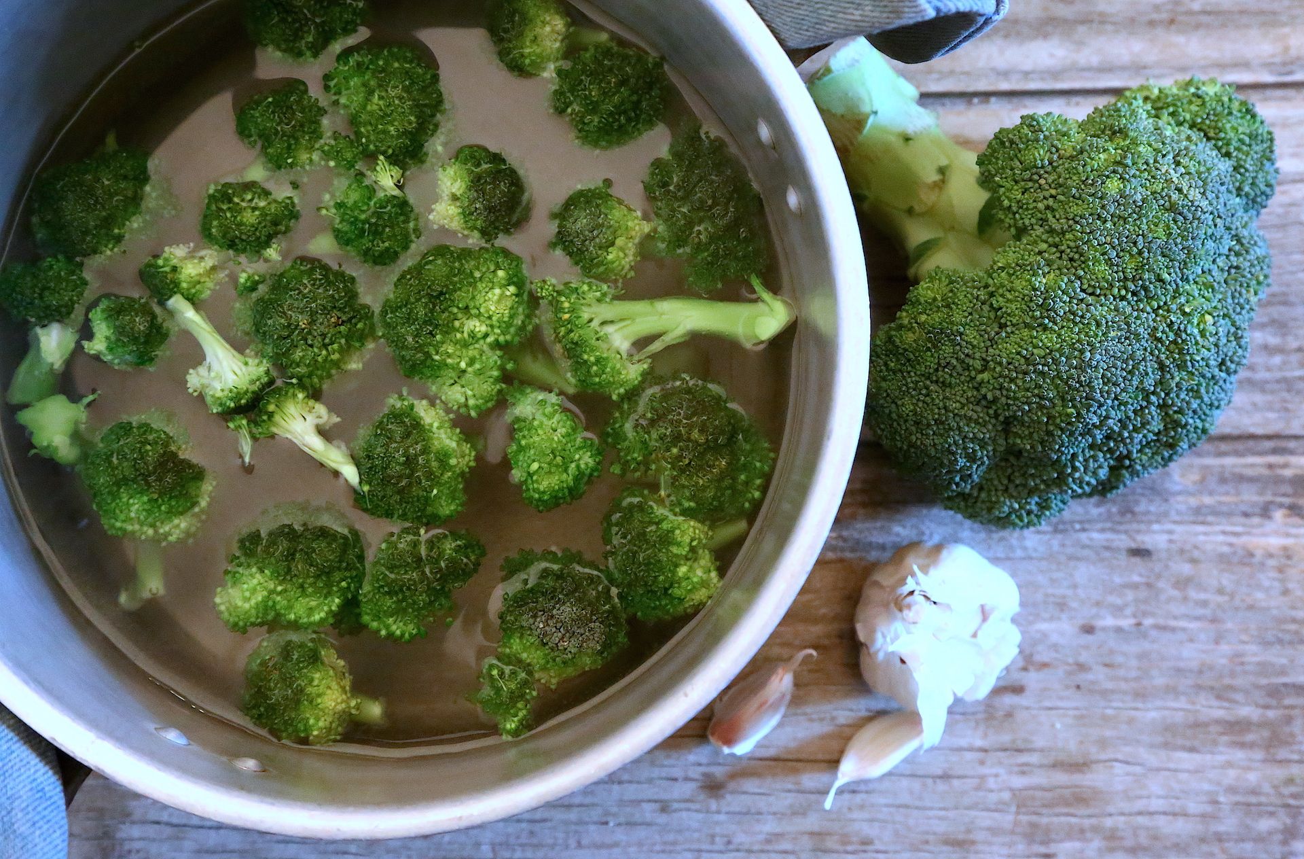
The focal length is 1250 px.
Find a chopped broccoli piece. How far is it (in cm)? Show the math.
Pixel: (416, 580)
Edges: (367, 624), (467, 533)
Size in the image = √((467 - 367)² + (624 - 533)²) = 135 px
True size ≈ 3.7 cm
Depth = focal length · true size / size in the image = 1250 · 3.7 / 135 = 34.3 cm
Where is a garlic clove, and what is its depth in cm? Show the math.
Pixel: (752, 707)
Edges: (716, 747), (809, 647)
Size in the image = √((809 - 716)² + (747 - 647)²) = 137 px
True size ≈ 4.0 cm
Depth = focal length · true size / size in the image = 1250 · 4.0 / 137 = 36.5 cm
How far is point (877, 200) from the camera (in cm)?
36.4
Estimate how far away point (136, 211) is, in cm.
34.8
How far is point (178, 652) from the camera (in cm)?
35.3
